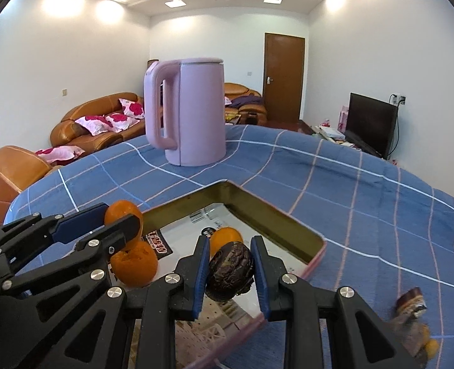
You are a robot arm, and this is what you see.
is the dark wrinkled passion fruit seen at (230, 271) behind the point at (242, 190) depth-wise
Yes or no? No
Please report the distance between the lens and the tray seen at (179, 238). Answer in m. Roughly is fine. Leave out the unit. 0.21
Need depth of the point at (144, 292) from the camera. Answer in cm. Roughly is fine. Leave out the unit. 7
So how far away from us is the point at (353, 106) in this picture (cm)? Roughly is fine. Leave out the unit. 154
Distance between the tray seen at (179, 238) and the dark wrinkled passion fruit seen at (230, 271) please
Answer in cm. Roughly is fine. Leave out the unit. 13
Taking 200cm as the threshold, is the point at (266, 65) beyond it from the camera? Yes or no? Yes
